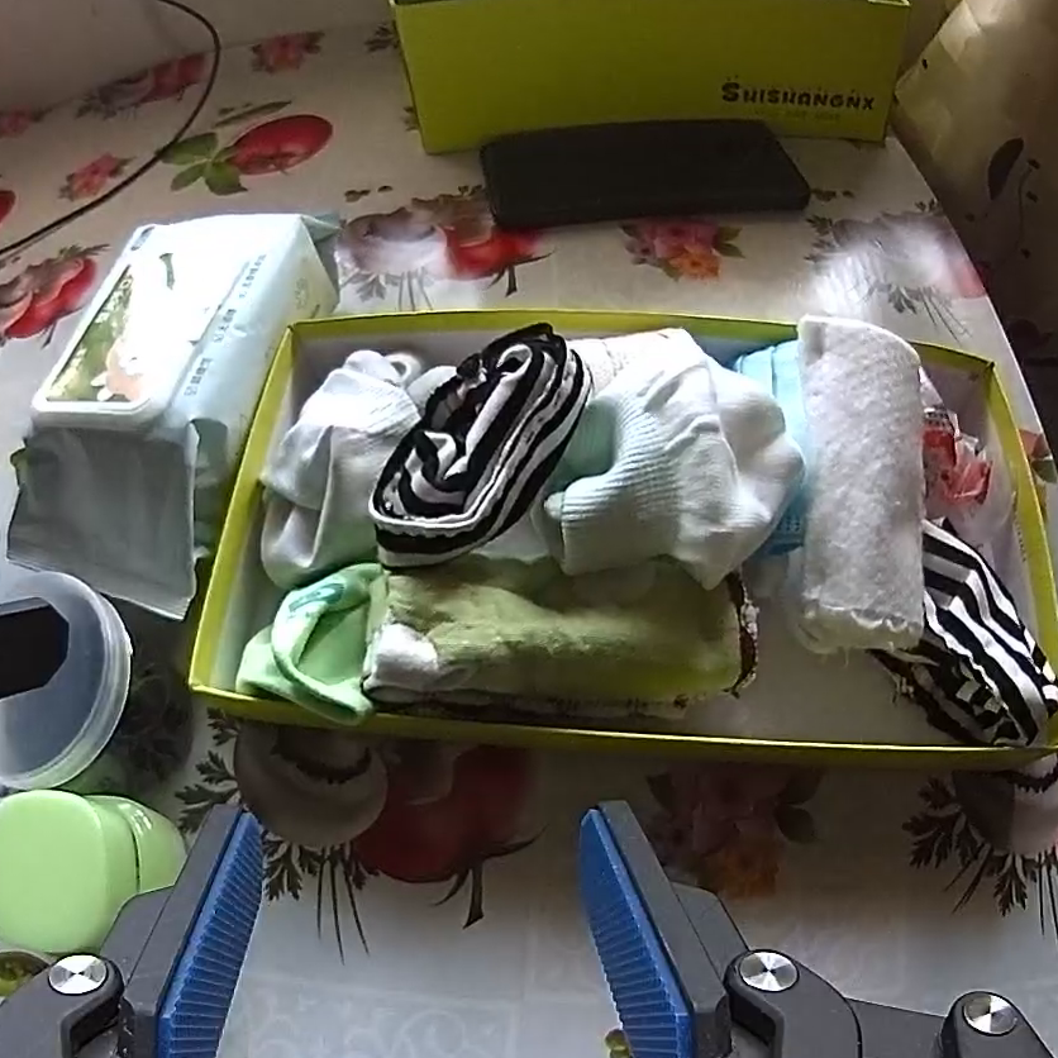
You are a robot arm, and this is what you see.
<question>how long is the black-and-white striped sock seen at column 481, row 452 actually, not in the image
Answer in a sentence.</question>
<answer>It's 8.1 cm long.</answer>
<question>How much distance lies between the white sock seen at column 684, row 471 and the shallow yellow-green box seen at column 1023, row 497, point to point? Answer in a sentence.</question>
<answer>I'd say 14.5 cm.</answer>
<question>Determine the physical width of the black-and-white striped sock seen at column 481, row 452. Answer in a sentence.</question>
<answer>My estimate is 4.3 cm.</answer>
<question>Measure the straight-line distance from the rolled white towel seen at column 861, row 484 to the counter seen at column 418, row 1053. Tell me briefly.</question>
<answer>~21.8 cm</answer>
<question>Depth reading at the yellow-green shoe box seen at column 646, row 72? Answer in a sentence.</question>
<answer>That's 31.7 cm.</answer>
